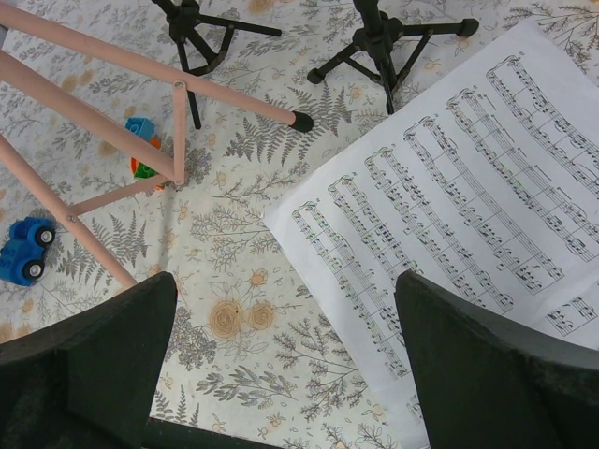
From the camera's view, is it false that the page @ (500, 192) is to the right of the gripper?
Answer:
No
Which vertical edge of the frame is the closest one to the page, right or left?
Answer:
Right
